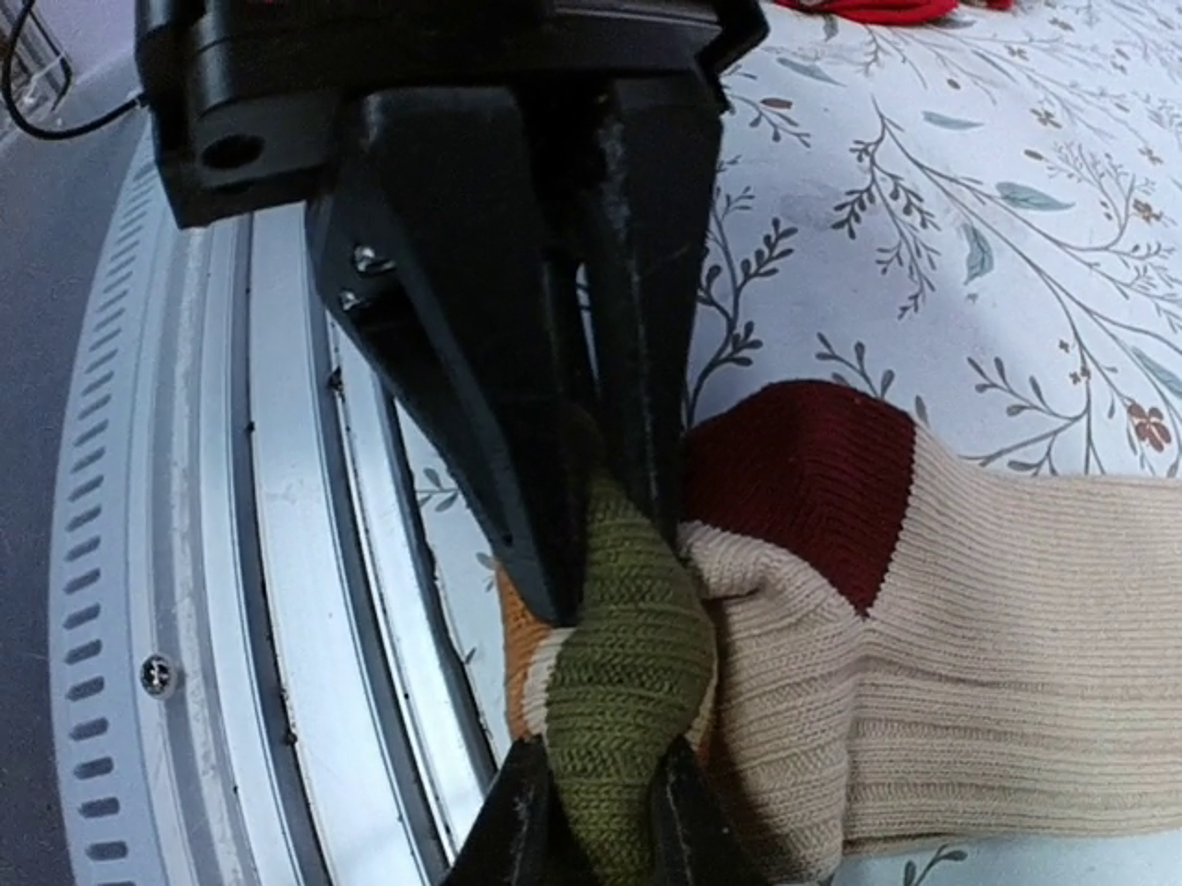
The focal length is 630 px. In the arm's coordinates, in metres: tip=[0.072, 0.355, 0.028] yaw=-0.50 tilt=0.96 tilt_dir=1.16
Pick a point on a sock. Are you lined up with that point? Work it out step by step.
Sock: at (950, 635)
Spot straight below the gripper: (615, 760)
Offset right in the image ≈ 0.066 m
Offset up in the image ≈ 0.015 m
Image right, in the arm's axes = (cos(yaw), sin(yaw)) = (cos(-0.50), sin(-0.50)) = (0.878, -0.479)
Image up, in the arm's axes = (-sin(yaw), cos(yaw)) = (0.479, 0.878)
Move = offset right · image right + offset up · image up = 0.066 · (0.878, -0.479) + 0.015 · (0.479, 0.878) = (0.065, -0.018) m
Target = tip + move = (0.072, 0.355) + (0.065, -0.018) = (0.137, 0.337) m
Distance to move = √(0.065² + (-0.018)²) = 0.067 m
Lined up (within 0.02 m)? 0.067 ≥ 0.02, so no
